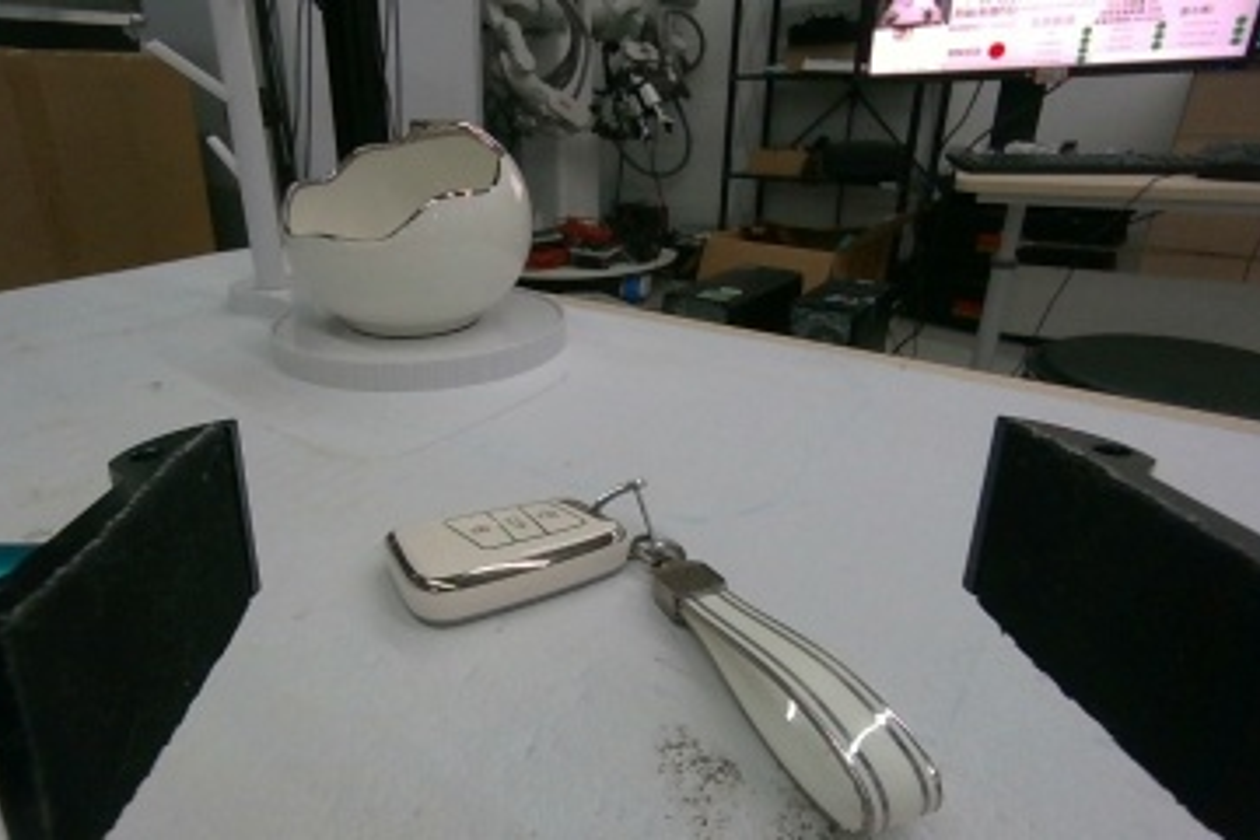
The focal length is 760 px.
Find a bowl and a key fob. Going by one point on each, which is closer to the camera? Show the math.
Bowl: pixel (407, 232), depth: about 35.8 cm
Key fob: pixel (484, 561), depth: about 21.0 cm
Depths: 21.0 < 35.8
Closer to the camera: key fob
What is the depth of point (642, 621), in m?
0.21
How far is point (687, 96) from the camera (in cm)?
324.2
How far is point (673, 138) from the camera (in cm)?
335.0
